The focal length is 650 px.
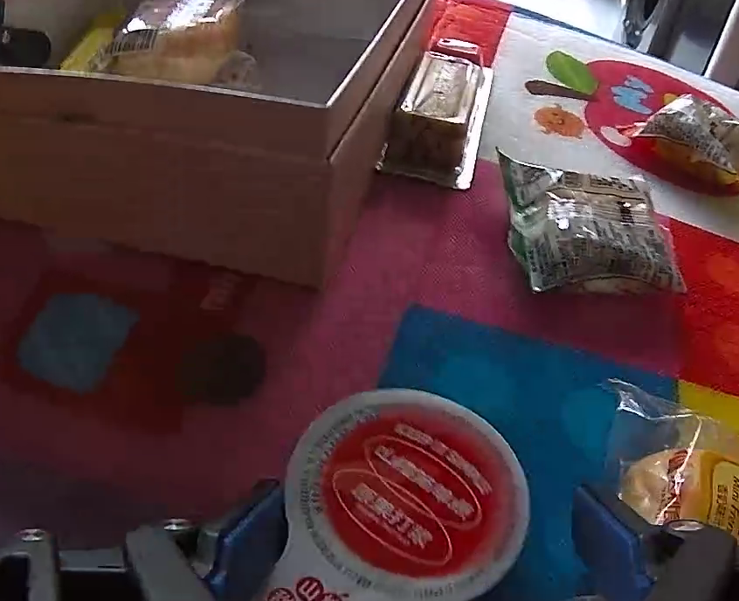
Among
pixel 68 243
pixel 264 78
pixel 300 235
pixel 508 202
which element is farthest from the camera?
pixel 264 78

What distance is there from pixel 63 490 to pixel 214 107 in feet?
0.379

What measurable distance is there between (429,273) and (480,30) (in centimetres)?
22.9

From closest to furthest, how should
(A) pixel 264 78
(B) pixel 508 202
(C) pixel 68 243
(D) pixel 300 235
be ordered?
(D) pixel 300 235, (C) pixel 68 243, (B) pixel 508 202, (A) pixel 264 78

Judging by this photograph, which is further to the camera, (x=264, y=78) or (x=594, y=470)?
(x=264, y=78)

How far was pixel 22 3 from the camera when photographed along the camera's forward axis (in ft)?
0.876

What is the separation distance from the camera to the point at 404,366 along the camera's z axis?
204mm

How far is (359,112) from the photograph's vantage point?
201 millimetres

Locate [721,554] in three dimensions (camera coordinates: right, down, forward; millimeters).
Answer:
(49, 35, 77)

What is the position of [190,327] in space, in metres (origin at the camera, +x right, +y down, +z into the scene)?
(-0.058, 0.008, 0.206)

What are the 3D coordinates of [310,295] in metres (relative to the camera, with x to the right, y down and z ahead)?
(-0.020, -0.002, 0.220)

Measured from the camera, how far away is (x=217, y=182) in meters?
0.195

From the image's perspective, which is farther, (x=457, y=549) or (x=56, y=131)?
(x=56, y=131)

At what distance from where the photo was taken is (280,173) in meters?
0.188

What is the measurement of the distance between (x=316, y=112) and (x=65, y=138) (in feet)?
0.290

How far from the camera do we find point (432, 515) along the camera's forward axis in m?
0.155

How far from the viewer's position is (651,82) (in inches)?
14.60

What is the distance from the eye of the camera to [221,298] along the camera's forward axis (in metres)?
0.215

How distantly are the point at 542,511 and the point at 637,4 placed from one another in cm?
161.6

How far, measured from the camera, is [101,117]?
187 millimetres

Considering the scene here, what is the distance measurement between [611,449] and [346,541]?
0.092 meters

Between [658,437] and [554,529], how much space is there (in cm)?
4.7

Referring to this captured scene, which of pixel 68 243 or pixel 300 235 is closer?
pixel 300 235
